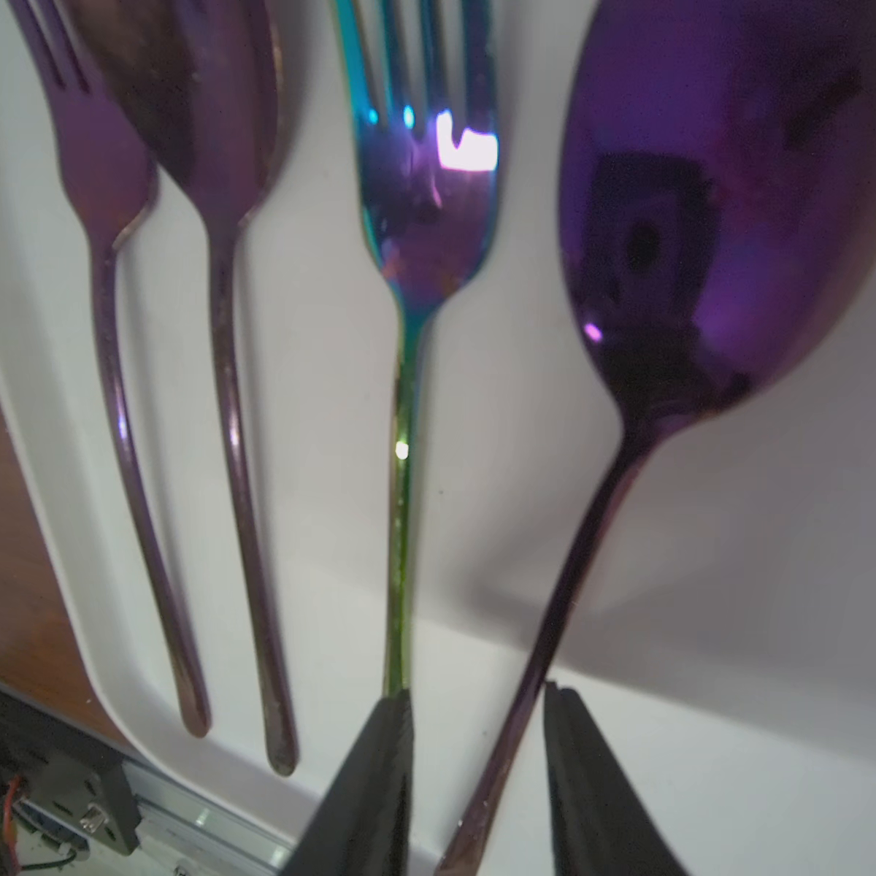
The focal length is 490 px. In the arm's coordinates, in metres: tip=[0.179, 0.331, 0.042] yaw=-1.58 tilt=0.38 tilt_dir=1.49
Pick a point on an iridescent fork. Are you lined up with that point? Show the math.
Iridescent fork: at (406, 228)
Going straight down, the gripper lands at: (485, 649)
Offset right in the image ~ -0.014 m
Offset up in the image ~ 0.082 m
Image right, in the arm's axes = (cos(yaw), sin(yaw)) = (cos(-1.58), sin(-1.58)) = (-0.009, -1.000)
Image up, in the arm's axes = (-sin(yaw), cos(yaw)) = (1.000, -0.009)
Move = offset right * image right + offset up * image up = -0.014 * (-0.009, -1.000) + 0.082 * (1.000, -0.009) = (0.082, 0.013) m
Target = tip + move = (0.179, 0.331) + (0.082, 0.013) = (0.261, 0.344) m
Length of the move = sqrt(0.082**2 + 0.013**2) = 0.083 m
Lined up (within 0.02 m)? 0.083 >= 0.02, so no
